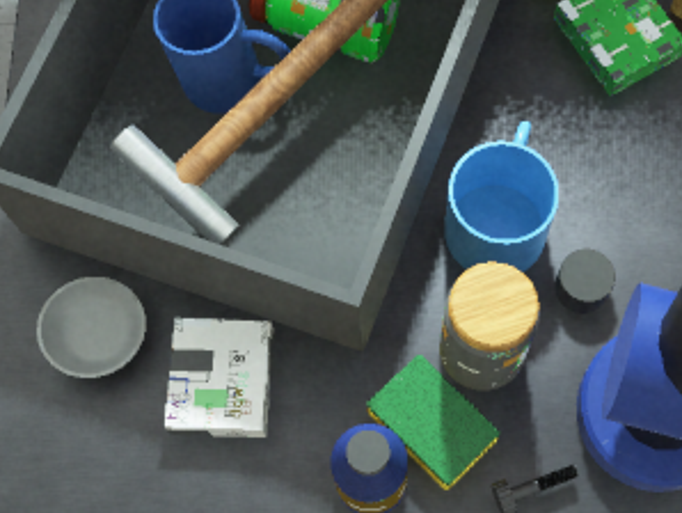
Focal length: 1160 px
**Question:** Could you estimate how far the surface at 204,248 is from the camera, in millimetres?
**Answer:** 872

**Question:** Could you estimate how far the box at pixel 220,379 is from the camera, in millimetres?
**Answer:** 932

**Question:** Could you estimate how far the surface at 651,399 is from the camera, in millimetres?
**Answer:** 771

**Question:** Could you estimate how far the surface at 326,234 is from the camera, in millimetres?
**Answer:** 998

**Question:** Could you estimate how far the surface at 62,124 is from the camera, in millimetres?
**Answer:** 997

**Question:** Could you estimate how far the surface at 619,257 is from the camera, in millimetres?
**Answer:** 983

